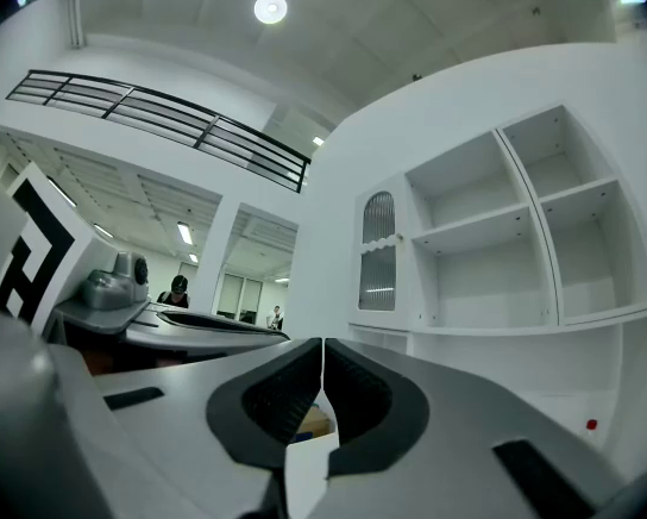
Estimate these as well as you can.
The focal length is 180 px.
the point at (186, 127) camera range ... 1.75 meters
nearer to lens (the point at (452, 191) / the point at (227, 143)) ... The point at (452, 191)
extra camera distance the point at (343, 188) compared to the point at (355, 235) ... 0.74 meters
distant one of the point at (470, 188), the point at (168, 187) ... The point at (168, 187)
